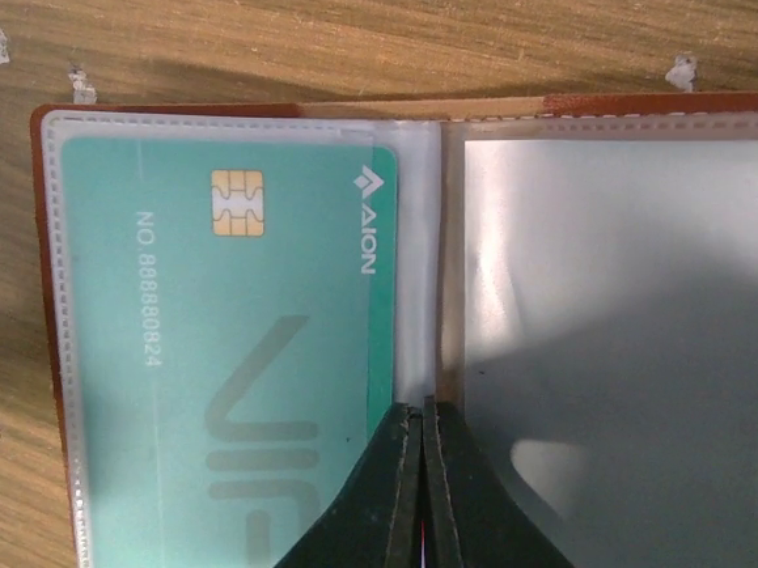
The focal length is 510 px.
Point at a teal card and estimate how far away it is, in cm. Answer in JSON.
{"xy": [233, 263], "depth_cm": 8.6}
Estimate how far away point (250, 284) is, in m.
0.086
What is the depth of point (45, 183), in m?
0.087
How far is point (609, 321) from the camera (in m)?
0.083
